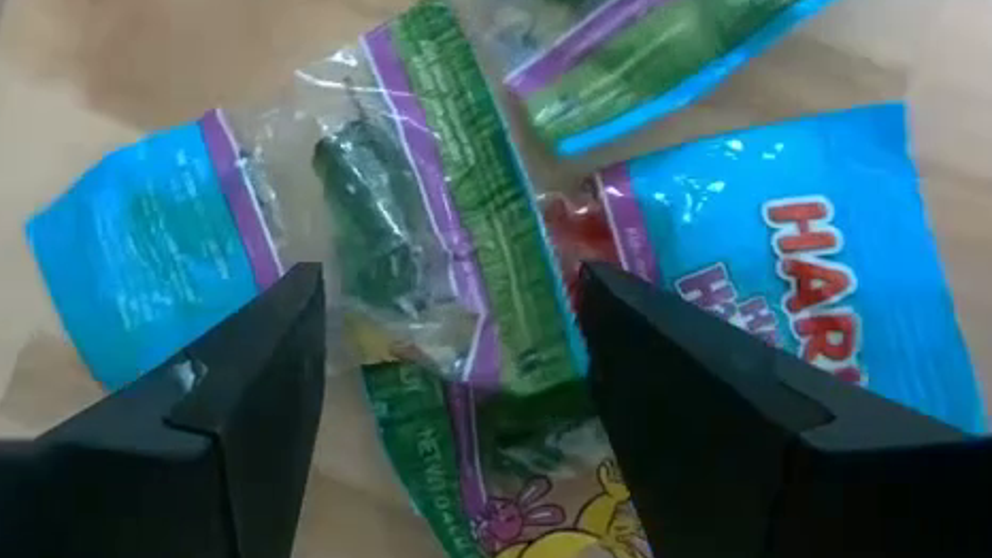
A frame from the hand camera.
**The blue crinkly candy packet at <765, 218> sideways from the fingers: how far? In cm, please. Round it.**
Right by 5cm.

